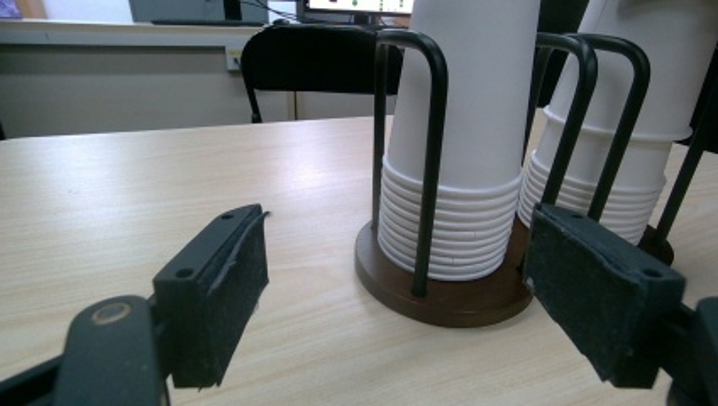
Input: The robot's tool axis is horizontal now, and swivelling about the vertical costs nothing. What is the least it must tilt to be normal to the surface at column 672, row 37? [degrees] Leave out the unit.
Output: 4
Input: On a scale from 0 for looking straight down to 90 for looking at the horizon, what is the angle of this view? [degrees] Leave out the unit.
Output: 62
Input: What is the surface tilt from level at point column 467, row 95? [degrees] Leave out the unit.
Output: 83
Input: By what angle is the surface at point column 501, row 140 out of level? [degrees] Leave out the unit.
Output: 81
